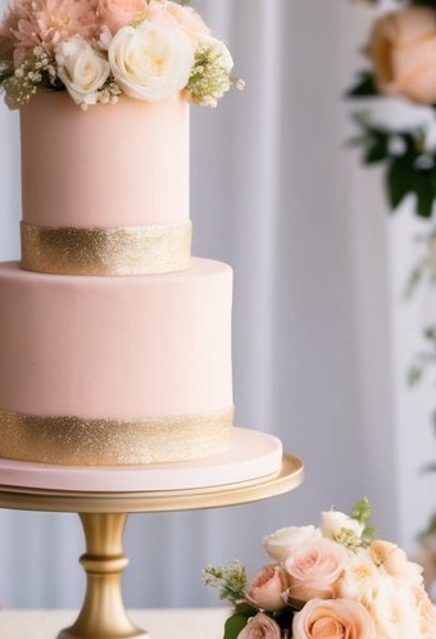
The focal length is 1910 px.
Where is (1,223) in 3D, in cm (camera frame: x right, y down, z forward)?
(-48, -21, 423)

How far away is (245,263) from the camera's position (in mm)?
4233

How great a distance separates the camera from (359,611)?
226 centimetres

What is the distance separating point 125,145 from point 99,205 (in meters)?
0.08

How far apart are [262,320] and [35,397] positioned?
6.10 ft

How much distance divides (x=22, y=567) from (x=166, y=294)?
2.07 meters

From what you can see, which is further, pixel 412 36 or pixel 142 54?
pixel 412 36

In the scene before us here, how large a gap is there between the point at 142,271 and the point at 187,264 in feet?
0.29

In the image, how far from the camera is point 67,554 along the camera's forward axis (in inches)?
170

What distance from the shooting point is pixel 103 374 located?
7.80 feet

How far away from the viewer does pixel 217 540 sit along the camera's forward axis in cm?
430

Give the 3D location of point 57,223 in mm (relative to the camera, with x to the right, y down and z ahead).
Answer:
(-207, -122, 2455)

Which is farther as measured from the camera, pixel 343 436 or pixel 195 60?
pixel 343 436

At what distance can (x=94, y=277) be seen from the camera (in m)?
2.41

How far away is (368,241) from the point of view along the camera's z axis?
424 centimetres

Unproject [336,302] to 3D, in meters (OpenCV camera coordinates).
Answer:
(0.26, -0.04, 4.28)

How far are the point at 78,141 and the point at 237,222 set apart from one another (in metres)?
1.83

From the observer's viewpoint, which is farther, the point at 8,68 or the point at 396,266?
the point at 396,266

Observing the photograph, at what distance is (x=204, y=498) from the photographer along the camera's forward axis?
7.65 ft

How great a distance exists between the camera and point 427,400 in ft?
14.1

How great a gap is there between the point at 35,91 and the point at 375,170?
1.91m
